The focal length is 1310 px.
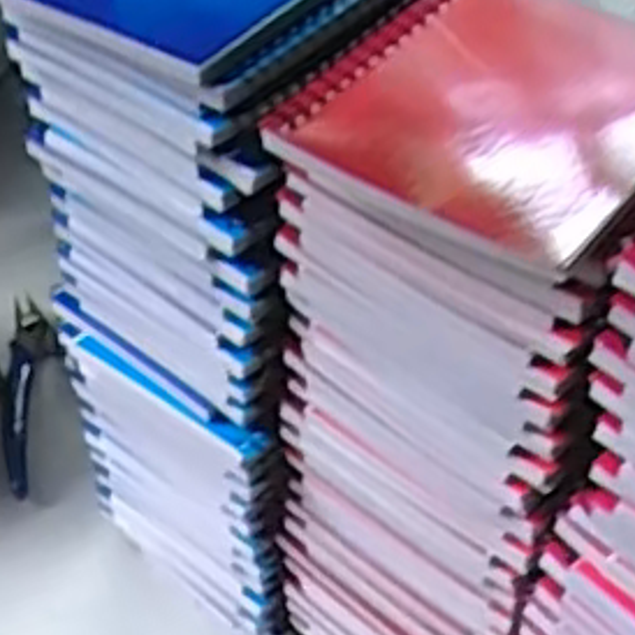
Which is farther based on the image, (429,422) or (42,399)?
(42,399)

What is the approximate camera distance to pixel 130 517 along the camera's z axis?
20.41 inches

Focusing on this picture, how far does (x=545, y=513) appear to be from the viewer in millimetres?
347

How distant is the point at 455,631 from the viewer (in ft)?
1.336

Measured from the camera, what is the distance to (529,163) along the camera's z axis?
0.357 m

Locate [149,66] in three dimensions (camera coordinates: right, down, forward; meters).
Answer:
(-0.043, -0.065, 0.337)

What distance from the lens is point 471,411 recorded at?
1.114 ft

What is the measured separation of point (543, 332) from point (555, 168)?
70 millimetres

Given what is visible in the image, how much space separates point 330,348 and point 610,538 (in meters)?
0.095

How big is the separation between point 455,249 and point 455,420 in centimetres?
5.7

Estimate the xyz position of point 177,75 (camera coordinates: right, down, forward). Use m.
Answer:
(-0.036, -0.062, 0.335)

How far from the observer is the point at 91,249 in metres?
0.434

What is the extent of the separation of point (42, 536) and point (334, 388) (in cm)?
21.6

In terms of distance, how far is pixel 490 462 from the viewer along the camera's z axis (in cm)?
34.6

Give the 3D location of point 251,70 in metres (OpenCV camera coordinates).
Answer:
(-0.017, -0.063, 0.340)

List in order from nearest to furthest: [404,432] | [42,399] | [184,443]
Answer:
1. [404,432]
2. [184,443]
3. [42,399]

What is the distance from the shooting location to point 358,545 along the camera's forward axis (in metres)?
0.426

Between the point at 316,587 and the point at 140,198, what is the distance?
159 millimetres

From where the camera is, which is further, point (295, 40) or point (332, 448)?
point (332, 448)

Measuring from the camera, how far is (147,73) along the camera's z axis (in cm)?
34.1

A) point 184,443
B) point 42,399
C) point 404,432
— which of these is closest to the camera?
point 404,432

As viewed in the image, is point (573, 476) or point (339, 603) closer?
point (573, 476)

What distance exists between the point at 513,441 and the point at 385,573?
108 millimetres
